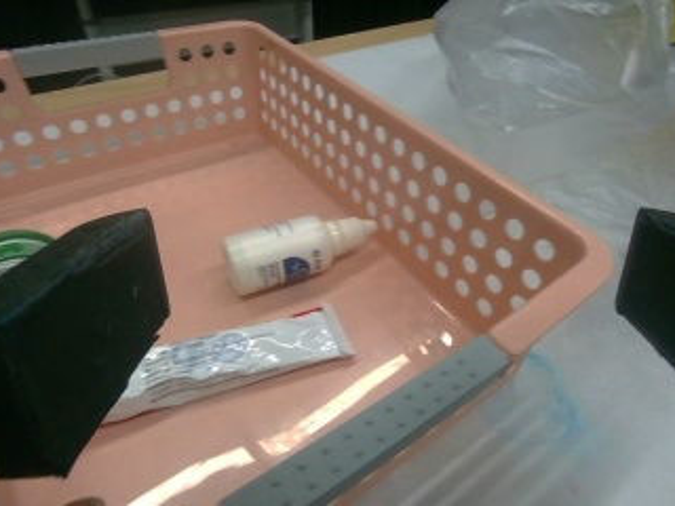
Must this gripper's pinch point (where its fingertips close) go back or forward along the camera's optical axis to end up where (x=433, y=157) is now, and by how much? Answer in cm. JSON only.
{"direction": "forward", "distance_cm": 10.1}

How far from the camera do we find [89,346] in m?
0.067

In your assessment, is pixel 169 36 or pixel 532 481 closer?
pixel 532 481

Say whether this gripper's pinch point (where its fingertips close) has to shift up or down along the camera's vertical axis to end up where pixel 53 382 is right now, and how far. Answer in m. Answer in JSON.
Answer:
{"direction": "down", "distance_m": 0.021}

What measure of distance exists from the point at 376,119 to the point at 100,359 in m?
0.193

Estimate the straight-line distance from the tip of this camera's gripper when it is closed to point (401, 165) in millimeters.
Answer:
130

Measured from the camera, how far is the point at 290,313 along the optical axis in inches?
9.24

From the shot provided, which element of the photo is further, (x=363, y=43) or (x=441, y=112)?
(x=363, y=43)

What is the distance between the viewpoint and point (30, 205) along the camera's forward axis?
294 millimetres

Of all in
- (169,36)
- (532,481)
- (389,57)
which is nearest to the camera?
(532,481)

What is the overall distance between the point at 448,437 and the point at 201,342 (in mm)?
114

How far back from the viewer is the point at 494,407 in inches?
7.83

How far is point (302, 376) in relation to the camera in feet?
0.684

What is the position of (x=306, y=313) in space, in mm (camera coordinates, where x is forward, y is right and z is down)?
(228, -15, 30)

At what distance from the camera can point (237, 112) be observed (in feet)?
1.137

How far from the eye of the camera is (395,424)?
0.348ft

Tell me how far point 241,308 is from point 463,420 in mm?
120

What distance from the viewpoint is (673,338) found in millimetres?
70

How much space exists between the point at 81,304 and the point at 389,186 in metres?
0.193

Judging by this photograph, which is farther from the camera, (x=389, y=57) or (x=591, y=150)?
(x=389, y=57)

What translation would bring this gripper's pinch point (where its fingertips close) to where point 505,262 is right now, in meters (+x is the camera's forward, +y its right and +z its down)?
(0.084, 0.059, 0.009)

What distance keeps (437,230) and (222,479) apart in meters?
0.141

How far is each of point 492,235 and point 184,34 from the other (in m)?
0.237

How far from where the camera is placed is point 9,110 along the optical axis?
0.902 ft

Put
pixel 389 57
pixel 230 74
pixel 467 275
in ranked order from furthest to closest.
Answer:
pixel 389 57, pixel 230 74, pixel 467 275

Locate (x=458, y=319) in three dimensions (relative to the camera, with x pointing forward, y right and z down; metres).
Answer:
(0.230, 0.062, 0.034)

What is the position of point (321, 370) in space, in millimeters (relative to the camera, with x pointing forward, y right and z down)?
(211, -7, 54)
